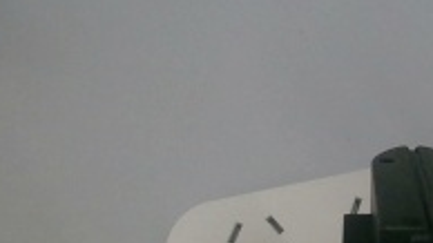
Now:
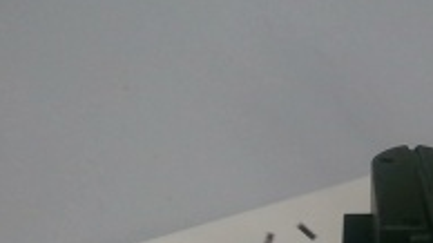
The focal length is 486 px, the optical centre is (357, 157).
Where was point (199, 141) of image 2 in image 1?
[374, 88]
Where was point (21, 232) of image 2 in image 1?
[218, 159]
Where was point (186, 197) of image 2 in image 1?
[365, 139]
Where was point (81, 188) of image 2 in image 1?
[268, 123]
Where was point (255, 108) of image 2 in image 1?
[424, 60]
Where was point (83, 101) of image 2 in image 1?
[263, 44]
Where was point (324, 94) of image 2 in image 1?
out of view
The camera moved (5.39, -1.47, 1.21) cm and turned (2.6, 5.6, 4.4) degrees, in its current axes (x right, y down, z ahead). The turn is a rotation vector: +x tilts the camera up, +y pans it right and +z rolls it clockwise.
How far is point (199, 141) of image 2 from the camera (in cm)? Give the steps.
Same point in image 1: (374, 88)
Lens distortion: small
Without the rotation = (374, 88) rotated by (-2.6, -5.6, -4.4) degrees = (322, 111)
Shift in x = 322 - 199 = 123 px
Pixels from centre = 322 - 357 = -35 px
Depth = (focal length * move right - pixels from centre * move ahead) / shift = (486 * 5.39 - (-35) * 1.21) / 123 = (2619.54 - (-42.35)) / 123 = 2661.89 / 123 = 21.6 cm
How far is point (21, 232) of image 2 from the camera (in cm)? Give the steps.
Same point in image 1: (218, 159)
Lens distortion: small
Without the rotation = (218, 159) rotated by (-2.6, -5.6, -4.4) degrees = (166, 194)
Shift in x = 166 - 21 = 145 px
Pixels from centre = 166 - 357 = -191 px
Depth = (focal length * move right - pixels from centre * move ahead) / shift = (486 * 5.39 - (-191) * 1.21) / 145 = (2619.54 - (-231.11)) / 145 = 2850.65 / 145 = 19.7 cm
